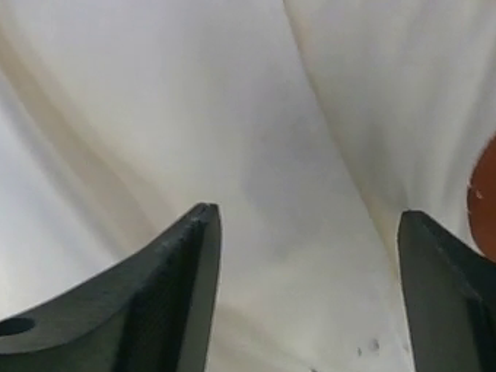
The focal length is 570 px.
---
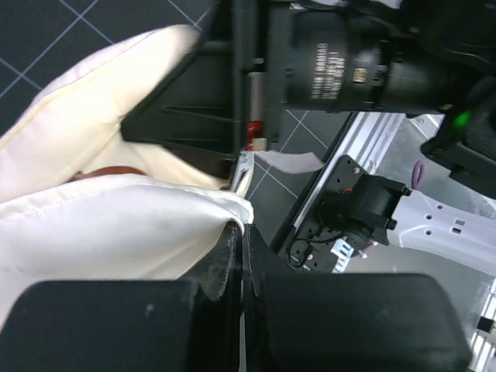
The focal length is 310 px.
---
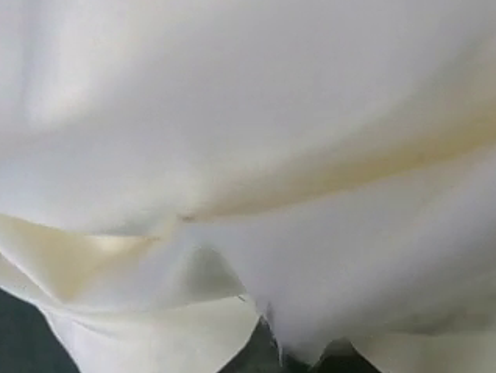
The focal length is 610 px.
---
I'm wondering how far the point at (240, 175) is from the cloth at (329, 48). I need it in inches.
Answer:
1.5 inches
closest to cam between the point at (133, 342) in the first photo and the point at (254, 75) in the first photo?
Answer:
the point at (133, 342) in the first photo
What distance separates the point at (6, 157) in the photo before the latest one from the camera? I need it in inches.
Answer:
6.3 inches
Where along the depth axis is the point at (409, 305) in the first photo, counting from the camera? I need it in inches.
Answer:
5.3 inches
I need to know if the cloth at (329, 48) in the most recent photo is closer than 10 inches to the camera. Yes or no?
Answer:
yes
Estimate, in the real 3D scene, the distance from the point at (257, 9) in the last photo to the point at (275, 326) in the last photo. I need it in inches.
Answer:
3.1 inches
